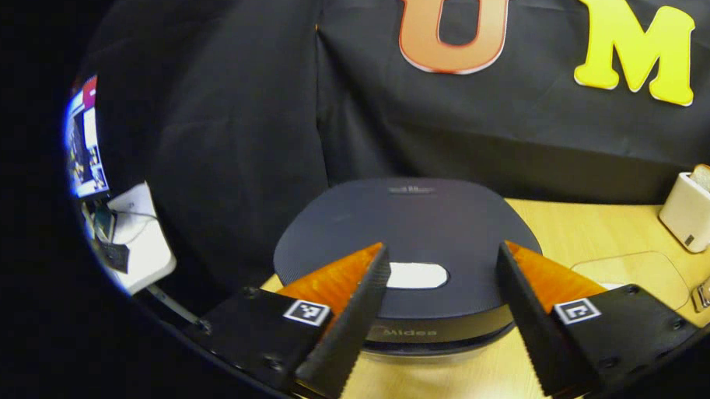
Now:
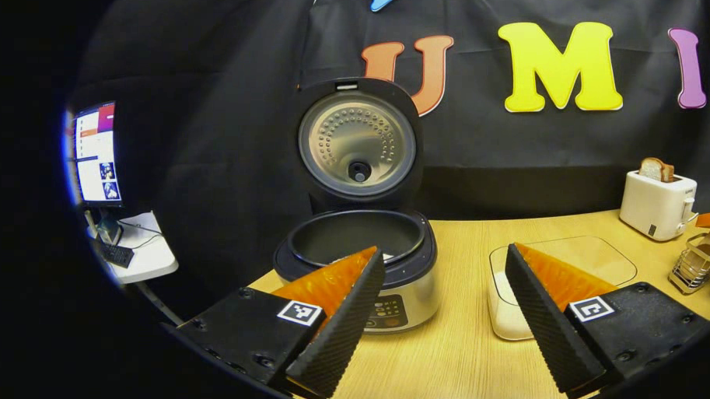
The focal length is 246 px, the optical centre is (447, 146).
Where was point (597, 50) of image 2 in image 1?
[679, 39]
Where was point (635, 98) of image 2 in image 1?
[703, 99]
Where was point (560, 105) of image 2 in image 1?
[633, 87]
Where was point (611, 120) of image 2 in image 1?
[677, 116]
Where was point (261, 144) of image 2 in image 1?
[270, 98]
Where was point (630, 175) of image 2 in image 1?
[681, 176]
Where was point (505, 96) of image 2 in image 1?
[576, 64]
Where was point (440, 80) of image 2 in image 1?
[499, 32]
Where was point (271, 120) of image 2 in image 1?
[284, 70]
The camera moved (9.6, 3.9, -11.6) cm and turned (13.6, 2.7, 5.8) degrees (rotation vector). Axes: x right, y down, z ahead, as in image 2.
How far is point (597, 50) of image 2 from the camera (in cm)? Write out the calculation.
Match in image 1: (679, 39)
Lens distortion: too large to triangulate
Depth ~ 53.9 cm
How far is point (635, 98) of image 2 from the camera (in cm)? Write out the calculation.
Match in image 1: (703, 99)
Lens distortion: too large to triangulate
Depth ~ 52.0 cm
